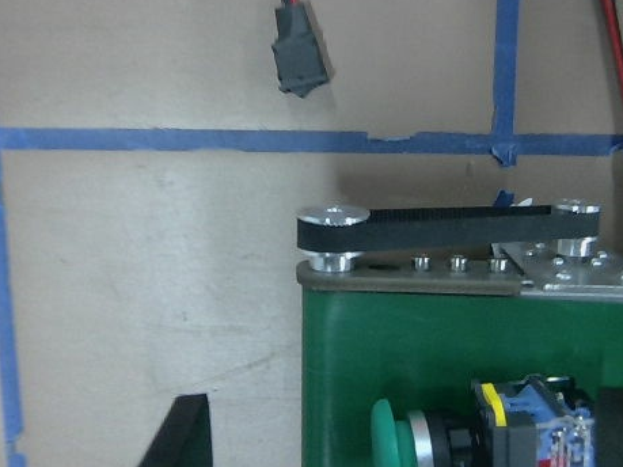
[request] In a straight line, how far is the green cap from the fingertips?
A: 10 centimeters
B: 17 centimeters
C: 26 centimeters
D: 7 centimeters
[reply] D
